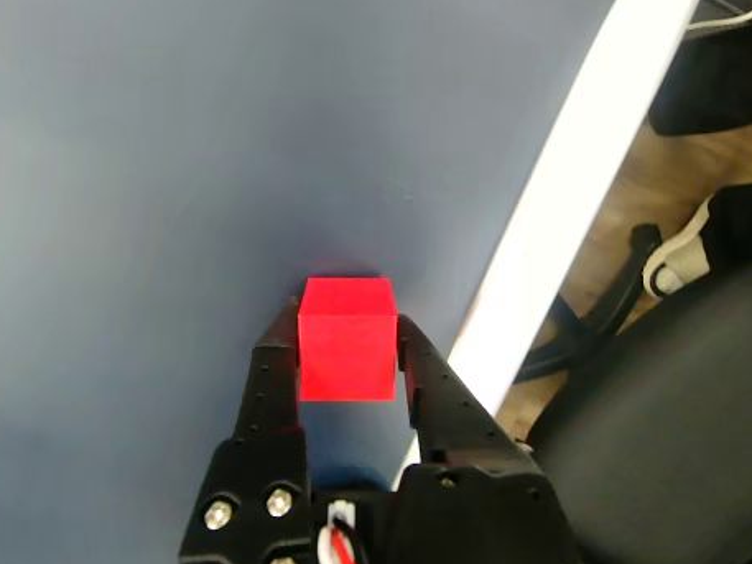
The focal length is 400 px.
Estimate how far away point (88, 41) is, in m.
0.142
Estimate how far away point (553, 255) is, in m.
0.170
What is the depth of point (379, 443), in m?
0.174
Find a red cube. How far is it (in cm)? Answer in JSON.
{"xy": [349, 319], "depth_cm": 12.4}
